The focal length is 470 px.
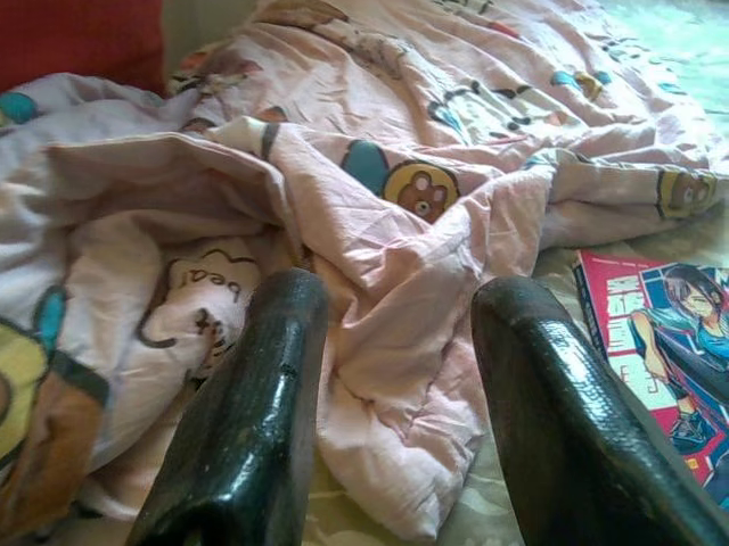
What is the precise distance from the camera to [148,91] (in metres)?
0.625

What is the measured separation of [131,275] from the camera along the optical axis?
24.9cm

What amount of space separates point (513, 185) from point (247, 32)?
559 millimetres

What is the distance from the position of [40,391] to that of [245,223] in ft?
0.486

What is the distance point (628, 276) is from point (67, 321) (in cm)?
38.8

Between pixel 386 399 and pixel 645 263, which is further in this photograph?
pixel 645 263

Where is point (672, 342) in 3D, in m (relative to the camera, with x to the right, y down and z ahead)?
(0.222, 0.048, 0.322)

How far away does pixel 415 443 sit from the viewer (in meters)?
0.242

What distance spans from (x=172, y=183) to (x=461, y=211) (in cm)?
18.5

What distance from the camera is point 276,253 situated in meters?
0.302

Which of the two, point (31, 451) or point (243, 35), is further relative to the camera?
point (243, 35)

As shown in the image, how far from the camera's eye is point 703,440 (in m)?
0.269

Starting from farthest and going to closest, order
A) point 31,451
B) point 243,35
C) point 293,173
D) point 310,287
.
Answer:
point 243,35
point 293,173
point 31,451
point 310,287

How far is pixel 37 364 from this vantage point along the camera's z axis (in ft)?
0.651

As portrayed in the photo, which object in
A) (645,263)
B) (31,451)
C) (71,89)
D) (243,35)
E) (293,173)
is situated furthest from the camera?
(243,35)

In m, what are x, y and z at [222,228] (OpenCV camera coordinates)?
(-0.090, -0.031, 0.293)

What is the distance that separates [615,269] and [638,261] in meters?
0.026

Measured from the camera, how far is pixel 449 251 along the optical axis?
278 millimetres

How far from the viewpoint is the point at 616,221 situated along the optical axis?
15.41 inches

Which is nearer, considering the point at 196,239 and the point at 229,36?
the point at 196,239

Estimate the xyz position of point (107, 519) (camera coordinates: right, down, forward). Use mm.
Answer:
(-126, 120, 225)

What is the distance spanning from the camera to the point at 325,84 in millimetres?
542

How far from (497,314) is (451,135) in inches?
16.72
